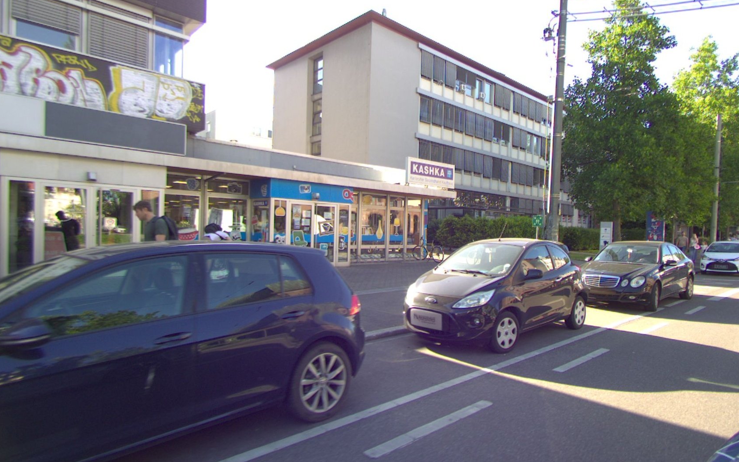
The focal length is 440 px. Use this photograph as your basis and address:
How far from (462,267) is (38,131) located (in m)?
9.58

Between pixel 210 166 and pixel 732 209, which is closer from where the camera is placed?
pixel 210 166

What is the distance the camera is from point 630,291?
9.02 metres

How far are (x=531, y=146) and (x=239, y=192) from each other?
3820 centimetres

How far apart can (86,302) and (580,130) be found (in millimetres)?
24175

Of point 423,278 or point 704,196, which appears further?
point 704,196

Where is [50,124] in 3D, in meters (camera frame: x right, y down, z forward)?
(-7.02, -2.25, 9.82)

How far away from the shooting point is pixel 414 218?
20029mm

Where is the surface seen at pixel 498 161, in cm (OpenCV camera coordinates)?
(1200, -620, 4034)

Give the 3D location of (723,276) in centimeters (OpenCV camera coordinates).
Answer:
(1408, 173, 1699)

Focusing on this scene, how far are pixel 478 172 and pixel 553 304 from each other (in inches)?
1317

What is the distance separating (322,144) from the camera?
34.0 m

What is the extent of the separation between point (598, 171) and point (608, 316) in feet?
59.7

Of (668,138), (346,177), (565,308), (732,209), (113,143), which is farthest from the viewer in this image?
(732,209)

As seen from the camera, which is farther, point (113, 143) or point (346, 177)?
point (346, 177)

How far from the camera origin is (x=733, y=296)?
11117 millimetres

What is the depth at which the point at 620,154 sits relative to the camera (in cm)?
2208

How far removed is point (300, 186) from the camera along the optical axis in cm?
1407

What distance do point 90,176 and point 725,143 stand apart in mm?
44133

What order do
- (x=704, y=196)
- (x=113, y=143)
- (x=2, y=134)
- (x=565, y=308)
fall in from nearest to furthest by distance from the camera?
(x=565, y=308) → (x=2, y=134) → (x=113, y=143) → (x=704, y=196)

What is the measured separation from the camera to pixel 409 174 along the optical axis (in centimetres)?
1732

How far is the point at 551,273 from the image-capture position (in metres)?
6.56

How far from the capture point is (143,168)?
11095mm
